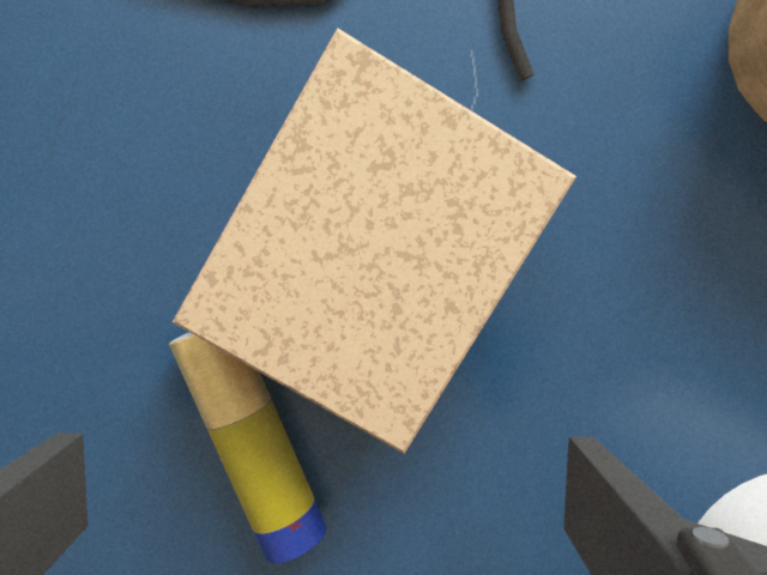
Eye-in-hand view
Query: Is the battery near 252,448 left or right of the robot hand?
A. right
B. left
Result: B
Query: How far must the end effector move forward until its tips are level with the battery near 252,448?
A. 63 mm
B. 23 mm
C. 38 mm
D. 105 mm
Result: B
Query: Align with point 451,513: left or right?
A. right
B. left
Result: A
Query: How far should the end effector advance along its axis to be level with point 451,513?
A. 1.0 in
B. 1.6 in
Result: B
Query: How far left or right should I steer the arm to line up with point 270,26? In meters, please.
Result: 0.017 m left
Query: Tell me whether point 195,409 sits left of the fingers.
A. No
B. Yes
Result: B
